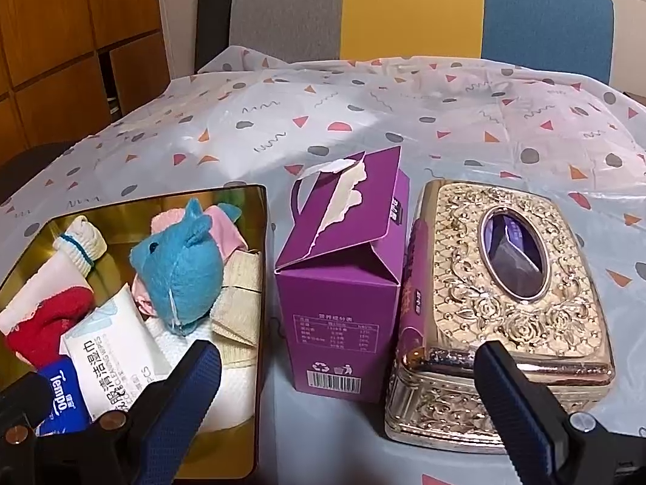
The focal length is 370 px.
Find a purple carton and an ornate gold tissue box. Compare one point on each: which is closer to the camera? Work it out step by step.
Purple carton: pixel (339, 276), depth ≈ 17.4 cm
Ornate gold tissue box: pixel (498, 268), depth ≈ 19.9 cm
Comparison: 17.4 < 19.9
Answer: purple carton
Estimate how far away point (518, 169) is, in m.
0.512
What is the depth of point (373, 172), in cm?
21.1
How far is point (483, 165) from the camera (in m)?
0.522
